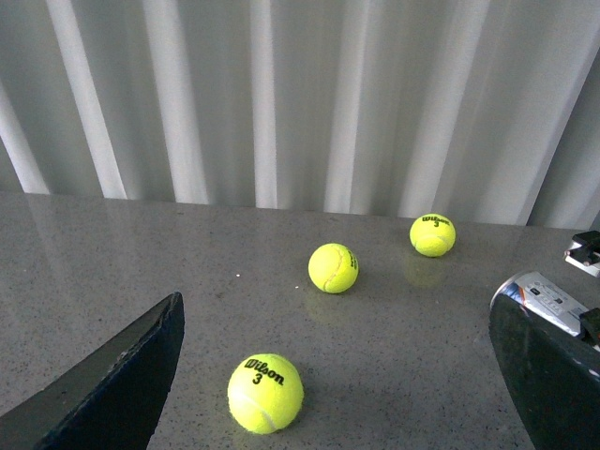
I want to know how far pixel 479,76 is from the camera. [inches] 22.6 in.
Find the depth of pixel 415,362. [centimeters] 41.9 cm.
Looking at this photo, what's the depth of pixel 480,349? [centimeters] 44.1 cm.
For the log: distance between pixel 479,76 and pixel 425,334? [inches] 15.9 in.
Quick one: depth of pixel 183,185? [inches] 27.6 in.
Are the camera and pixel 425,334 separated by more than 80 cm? Nope.
